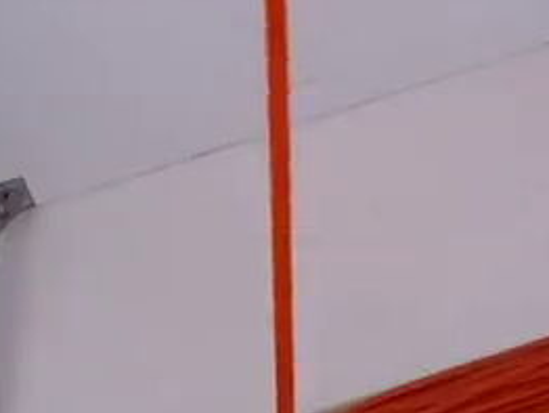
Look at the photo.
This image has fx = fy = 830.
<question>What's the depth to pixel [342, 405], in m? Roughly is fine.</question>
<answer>0.56 m</answer>
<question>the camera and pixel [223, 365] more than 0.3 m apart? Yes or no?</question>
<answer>yes</answer>
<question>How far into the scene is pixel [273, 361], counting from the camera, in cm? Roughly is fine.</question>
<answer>61 cm</answer>
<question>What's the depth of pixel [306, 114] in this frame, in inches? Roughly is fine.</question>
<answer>35 in</answer>
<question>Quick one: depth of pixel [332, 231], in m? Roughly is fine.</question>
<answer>0.72 m</answer>
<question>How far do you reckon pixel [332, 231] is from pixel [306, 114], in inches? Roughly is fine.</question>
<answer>8 in</answer>
